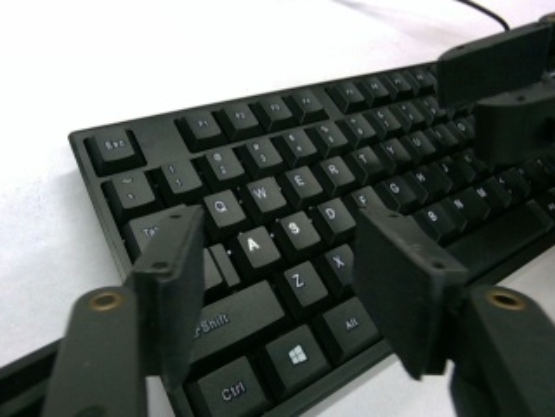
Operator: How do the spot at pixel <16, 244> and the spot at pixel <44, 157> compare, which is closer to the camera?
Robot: The spot at pixel <16, 244>.
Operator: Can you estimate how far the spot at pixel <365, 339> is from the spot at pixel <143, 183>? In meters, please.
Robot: 0.098 metres.
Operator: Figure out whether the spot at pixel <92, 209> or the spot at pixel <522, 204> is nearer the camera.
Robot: The spot at pixel <92, 209>.
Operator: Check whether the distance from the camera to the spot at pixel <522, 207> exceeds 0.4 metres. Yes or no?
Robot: No.
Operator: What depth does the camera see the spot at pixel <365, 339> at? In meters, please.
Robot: 0.134 metres.
